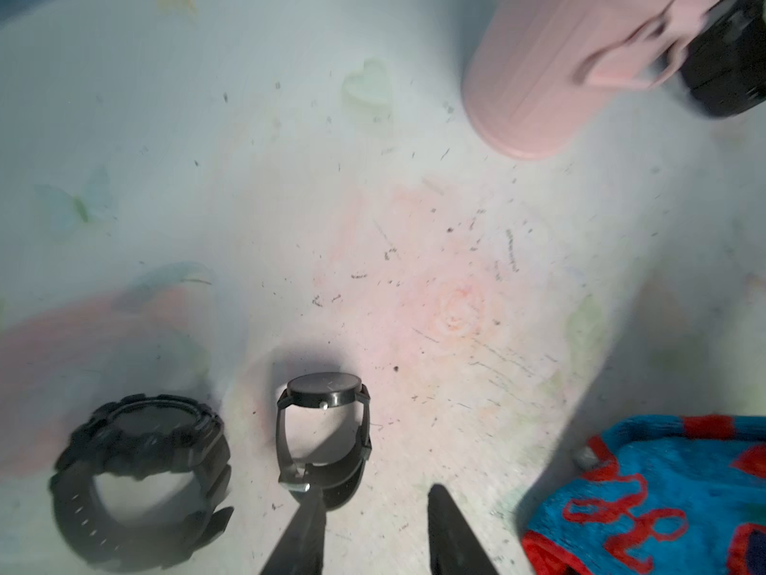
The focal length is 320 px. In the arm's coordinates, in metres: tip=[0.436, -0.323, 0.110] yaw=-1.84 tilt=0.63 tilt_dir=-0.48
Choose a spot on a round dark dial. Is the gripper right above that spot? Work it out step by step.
Round dark dial: pixel (320, 390)
Spot straight below the gripper: (352, 425)
Offset right in the picture ~ -0.018 m
Offset up in the picture ~ 0.022 m
Picture right, in the arm's axes = (cos(yaw), sin(yaw)) = (cos(-1.84), sin(-1.84)) = (-0.266, -0.964)
Picture up, in the arm's axes = (-sin(yaw), cos(yaw)) = (0.964, -0.266)
Move = offset right * picture right + offset up * picture up = -0.018 * (-0.266, -0.964) + 0.022 * (0.964, -0.266) = (0.026, 0.011) m
Target = tip + move = (0.436, -0.323) + (0.026, 0.011) = (0.462, -0.312) m
Distance to move = sqrt(0.026**2 + 0.011**2) = 0.028 m
Lined up (within 0.02 m)? 0.028 >= 0.02, so no
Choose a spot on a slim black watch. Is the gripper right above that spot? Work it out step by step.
Slim black watch: pixel (321, 433)
Spot straight below the gripper: (352, 425)
Offset right in the picture ~ -0.018 m
Offset up in the picture ~ -0.003 m
Picture right, in the arm's axes = (cos(yaw), sin(yaw)) = (cos(-1.84), sin(-1.84)) = (-0.266, -0.964)
Picture up, in the arm's axes = (-sin(yaw), cos(yaw)) = (0.964, -0.266)
Move = offset right * picture right + offset up * picture up = -0.018 * (-0.266, -0.964) + (-0.003) * (0.964, -0.266) = (0.002, 0.018) m
Target = tip + move = (0.436, -0.323) + (0.002, 0.018) = (0.438, -0.305) m
Distance to move = sqrt(0.002**2 + 0.018**2) = 0.018 m
Lined up (within 0.02 m)? 0.018 < 0.02, so yes
